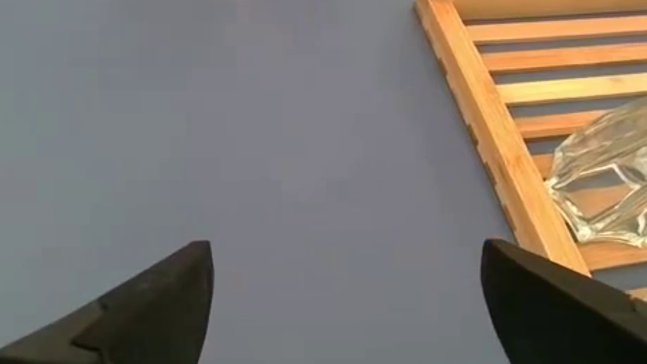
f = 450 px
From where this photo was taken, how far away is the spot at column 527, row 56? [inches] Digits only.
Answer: 12.0
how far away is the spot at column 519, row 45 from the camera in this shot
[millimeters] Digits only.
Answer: 315
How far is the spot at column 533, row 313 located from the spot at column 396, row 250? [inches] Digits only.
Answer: 5.5
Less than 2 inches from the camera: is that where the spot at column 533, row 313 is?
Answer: No.
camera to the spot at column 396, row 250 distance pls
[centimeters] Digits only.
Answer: 22.7
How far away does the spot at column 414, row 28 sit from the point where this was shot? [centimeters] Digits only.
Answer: 31.5
